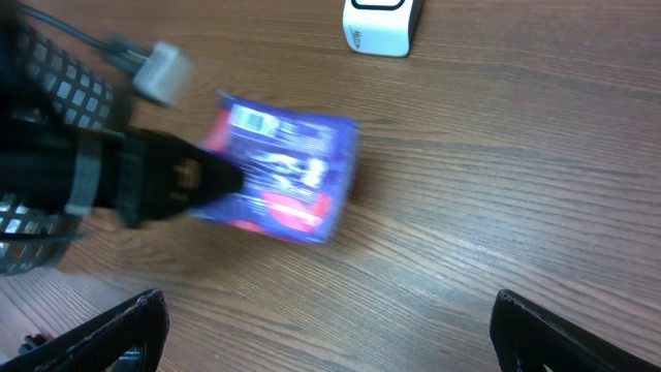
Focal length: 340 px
Is the purple packet @ (290, 148) left or right of the robot hand?
Answer:
left
Ignoring left-right and up-down, how far ahead of the fingers along the tool axis is the purple packet @ (290, 148)? Roughly is fine.
Answer:
22 centimeters
